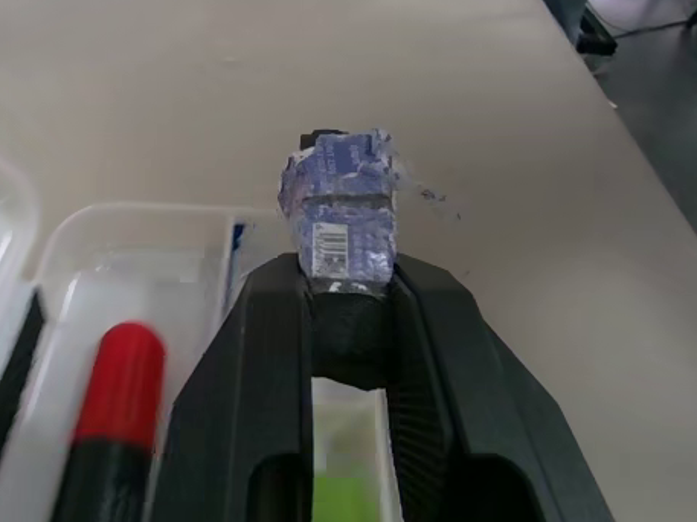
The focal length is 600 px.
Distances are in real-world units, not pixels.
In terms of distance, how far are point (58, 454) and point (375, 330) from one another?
0.085 meters

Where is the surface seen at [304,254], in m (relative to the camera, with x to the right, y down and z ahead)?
(-0.007, -0.001, 0.090)

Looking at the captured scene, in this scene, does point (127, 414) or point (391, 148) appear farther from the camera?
point (127, 414)

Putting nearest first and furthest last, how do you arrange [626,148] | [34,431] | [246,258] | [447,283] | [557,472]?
[557,472] → [447,283] → [34,431] → [246,258] → [626,148]

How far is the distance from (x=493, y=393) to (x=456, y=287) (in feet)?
0.060

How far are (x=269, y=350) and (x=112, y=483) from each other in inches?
2.84

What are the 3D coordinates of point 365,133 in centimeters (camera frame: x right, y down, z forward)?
(0.3, -2.2, 10.3)

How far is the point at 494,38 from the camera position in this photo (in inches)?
11.54

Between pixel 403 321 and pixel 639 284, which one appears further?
pixel 639 284

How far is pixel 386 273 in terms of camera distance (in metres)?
0.088

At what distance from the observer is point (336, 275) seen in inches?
3.46

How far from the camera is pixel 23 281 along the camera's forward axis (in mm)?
153

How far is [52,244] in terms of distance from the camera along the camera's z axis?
0.515 feet

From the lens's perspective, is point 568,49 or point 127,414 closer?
point 127,414

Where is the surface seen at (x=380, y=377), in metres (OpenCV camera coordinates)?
(0.004, 0.017, 0.088)

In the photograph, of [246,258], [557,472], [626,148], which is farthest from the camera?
[626,148]

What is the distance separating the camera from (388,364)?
8.6 centimetres

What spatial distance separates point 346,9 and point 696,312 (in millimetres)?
206

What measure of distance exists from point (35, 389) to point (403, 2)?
0.849 feet

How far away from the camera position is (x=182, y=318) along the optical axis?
153mm

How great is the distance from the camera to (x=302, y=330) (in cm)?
7.3

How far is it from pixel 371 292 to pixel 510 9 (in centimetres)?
28.0

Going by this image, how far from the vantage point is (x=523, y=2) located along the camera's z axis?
32.8 cm
